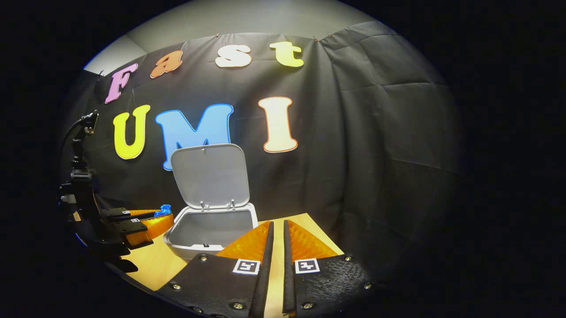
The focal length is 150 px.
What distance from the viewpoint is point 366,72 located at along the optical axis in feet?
1.798

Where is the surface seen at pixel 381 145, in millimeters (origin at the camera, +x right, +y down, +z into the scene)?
(499, -94, 579)

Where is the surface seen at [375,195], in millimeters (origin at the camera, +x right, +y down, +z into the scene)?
(496, 197, 612)

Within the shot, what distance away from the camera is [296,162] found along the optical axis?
72.4cm

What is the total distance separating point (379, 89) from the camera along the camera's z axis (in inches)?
20.49

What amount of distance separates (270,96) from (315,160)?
17.76 inches

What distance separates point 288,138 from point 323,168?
0.274m

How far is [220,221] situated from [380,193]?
2.388ft

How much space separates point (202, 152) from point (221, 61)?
0.621 meters

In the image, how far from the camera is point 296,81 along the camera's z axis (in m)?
0.679

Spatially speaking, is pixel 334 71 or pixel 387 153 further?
pixel 334 71

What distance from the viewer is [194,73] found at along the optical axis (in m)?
0.467

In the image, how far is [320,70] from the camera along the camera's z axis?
0.707 metres

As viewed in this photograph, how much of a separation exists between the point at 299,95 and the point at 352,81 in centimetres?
36.2

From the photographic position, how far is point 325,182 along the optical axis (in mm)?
772

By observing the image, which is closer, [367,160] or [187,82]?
[187,82]

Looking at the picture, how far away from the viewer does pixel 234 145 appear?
32.6 cm

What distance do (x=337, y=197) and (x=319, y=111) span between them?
0.583 m

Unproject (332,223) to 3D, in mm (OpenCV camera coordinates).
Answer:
(336, 460, 818)

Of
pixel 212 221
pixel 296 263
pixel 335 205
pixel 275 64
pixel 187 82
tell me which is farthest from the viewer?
pixel 335 205

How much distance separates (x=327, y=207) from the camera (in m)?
0.794

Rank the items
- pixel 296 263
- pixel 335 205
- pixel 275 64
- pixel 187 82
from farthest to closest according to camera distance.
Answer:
pixel 335 205 → pixel 275 64 → pixel 187 82 → pixel 296 263
